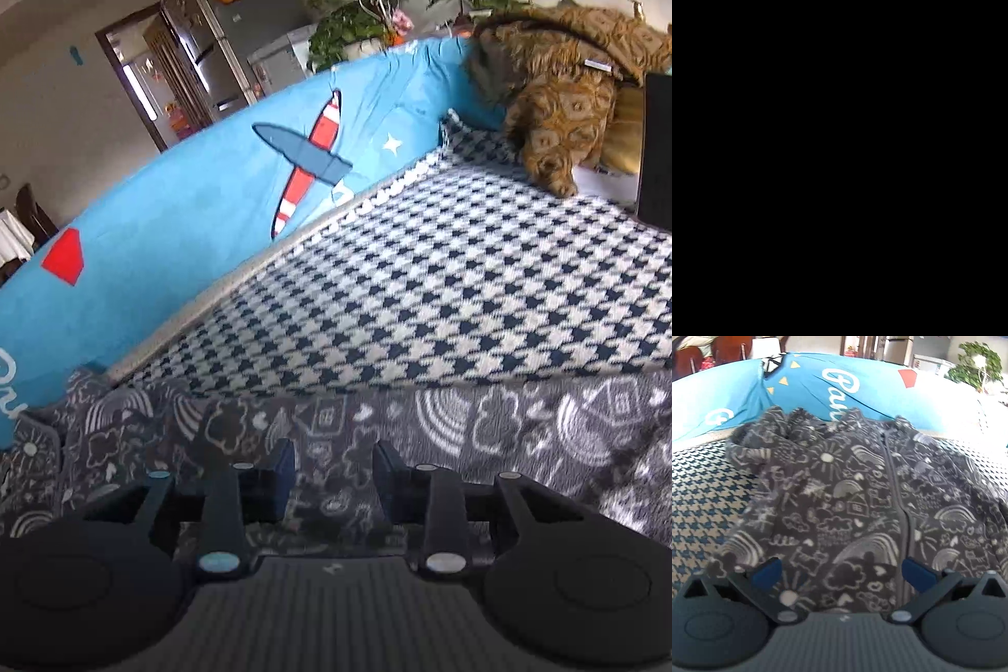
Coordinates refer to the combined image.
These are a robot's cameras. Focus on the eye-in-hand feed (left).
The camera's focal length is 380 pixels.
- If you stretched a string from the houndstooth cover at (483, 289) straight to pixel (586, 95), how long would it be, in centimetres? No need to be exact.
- I'd say 22 cm.
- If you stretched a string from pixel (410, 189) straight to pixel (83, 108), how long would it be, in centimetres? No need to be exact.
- I'd say 403 cm.
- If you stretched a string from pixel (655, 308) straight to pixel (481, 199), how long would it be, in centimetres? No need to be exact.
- I'd say 22 cm.
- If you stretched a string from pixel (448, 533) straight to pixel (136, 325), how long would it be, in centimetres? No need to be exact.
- I'd say 42 cm.
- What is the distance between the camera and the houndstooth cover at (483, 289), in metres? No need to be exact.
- 0.28 m or so.
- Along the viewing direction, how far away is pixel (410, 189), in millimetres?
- I'd say 441 mm.
